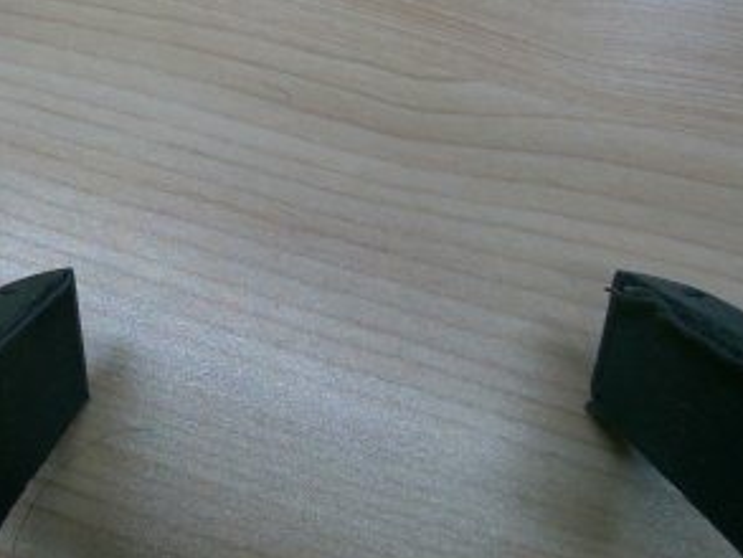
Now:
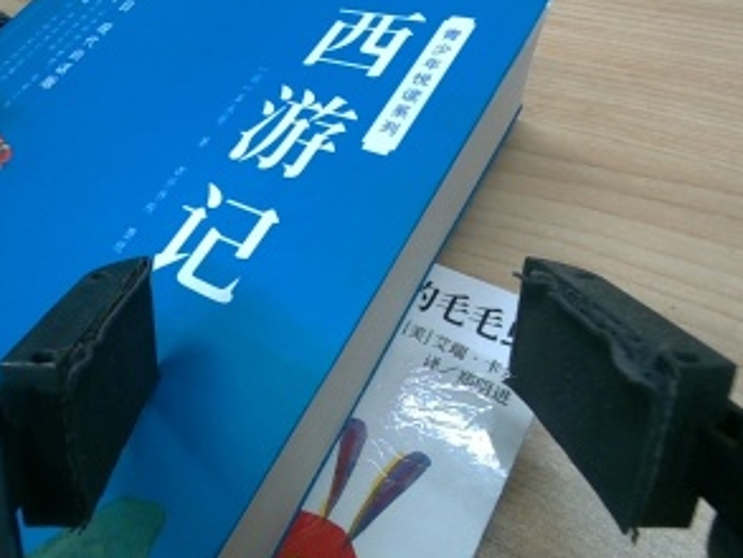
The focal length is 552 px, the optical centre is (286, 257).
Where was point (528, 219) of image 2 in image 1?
out of view
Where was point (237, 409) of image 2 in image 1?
out of view
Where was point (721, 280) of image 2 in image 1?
[46, 79]
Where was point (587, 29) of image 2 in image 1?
out of view
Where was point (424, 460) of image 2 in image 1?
out of view
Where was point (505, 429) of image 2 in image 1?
out of view
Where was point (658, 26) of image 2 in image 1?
out of view
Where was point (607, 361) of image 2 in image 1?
on the gripper
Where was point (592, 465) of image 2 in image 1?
on the gripper
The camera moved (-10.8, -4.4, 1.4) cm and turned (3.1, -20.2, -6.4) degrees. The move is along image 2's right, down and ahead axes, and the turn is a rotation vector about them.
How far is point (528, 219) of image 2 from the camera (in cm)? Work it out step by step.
In image 1: out of view, so can't triangulate
Depth by eye: about 15.1 cm
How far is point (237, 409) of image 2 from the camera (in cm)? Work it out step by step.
In image 1: out of view, so can't triangulate
Depth by eye: about 8.7 cm
